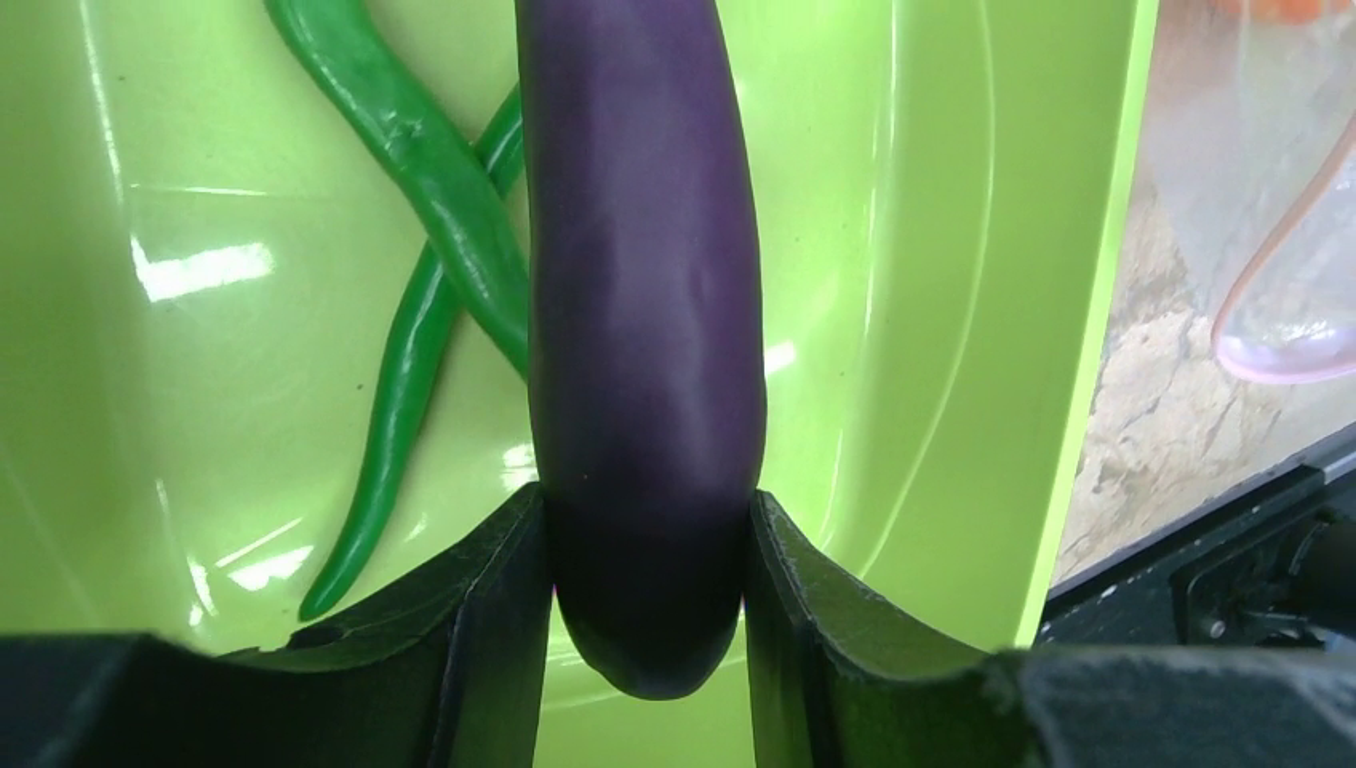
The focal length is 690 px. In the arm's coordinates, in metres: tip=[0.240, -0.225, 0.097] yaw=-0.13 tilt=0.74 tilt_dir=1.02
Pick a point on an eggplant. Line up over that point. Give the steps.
Eggplant: pixel (646, 392)
Going straight down, the gripper lands at: (652, 501)
Gap right in the picture ≈ -0.009 m
Gap up in the picture ≈ 0.028 m
Picture right, in the arm's axes = (cos(yaw), sin(yaw)) = (cos(-0.13), sin(-0.13)) = (0.992, -0.130)
Picture up, in the arm's axes = (-sin(yaw), cos(yaw)) = (0.130, 0.992)
Move = gap right × picture right + gap up × picture up = -0.009 × (0.992, -0.130) + 0.028 × (0.130, 0.992) = (-0.005, 0.029) m
Target = tip + move = (0.240, -0.225) + (-0.005, 0.029) = (0.235, -0.196) m
Length of the move = √((-0.005)² + 0.029²) = 0.029 m
Lined up before moving (within 0.02 m)? 0.029 ≥ 0.02, so no
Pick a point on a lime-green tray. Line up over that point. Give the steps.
Lime-green tray: pixel (210, 231)
Going straight down, the gripper lands at: (652, 501)
Gap right in the picture ≈ -0.095 m
Gap up in the picture ≈ 0.058 m
Picture right, in the arm's axes = (cos(yaw), sin(yaw)) = (cos(-0.13), sin(-0.13)) = (0.992, -0.130)
Picture up, in the arm's axes = (-sin(yaw), cos(yaw)) = (0.130, 0.992)
Move = gap right × picture right + gap up × picture up = -0.095 × (0.992, -0.130) + 0.058 × (0.130, 0.992) = (-0.087, 0.070) m
Target = tip + move = (0.240, -0.225) + (-0.087, 0.070) = (0.153, -0.155) m
Length of the move = √((-0.087)² + 0.070²) = 0.112 m
Lined up before moving (within 0.02 m)? 0.112 ≥ 0.02, so no
